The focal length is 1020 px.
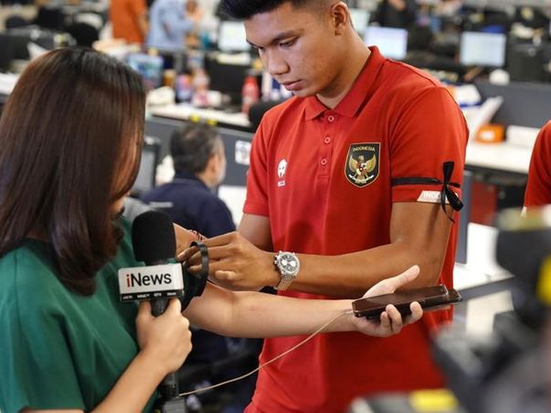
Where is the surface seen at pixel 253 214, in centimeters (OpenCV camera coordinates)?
(-5, 2, 212)

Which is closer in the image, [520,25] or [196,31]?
[196,31]

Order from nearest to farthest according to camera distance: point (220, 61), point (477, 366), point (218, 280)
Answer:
point (477, 366) → point (218, 280) → point (220, 61)

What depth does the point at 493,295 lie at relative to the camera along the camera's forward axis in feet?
10.5

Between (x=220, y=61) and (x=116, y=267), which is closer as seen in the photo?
(x=116, y=267)

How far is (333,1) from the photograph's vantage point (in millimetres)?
1928

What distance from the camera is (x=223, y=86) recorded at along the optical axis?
799 cm

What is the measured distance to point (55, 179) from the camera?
1.45 m

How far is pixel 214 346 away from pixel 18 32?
704cm

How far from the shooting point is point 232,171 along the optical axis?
5.25 meters

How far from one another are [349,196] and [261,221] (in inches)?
10.8

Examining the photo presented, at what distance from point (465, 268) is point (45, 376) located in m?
2.91

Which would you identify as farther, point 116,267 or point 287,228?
point 287,228

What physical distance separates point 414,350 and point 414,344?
1cm

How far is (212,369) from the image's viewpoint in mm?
4216

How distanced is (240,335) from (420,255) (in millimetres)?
358

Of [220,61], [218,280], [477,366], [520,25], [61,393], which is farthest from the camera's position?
[520,25]

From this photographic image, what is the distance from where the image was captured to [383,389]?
190cm

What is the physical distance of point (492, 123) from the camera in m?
6.64

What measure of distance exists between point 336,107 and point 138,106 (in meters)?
0.57

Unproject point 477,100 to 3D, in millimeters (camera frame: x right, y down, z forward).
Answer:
(1331, -700, 6688)

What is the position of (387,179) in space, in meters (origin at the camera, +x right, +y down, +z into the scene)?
(0.21, -0.05, 1.89)

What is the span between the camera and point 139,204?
143 inches
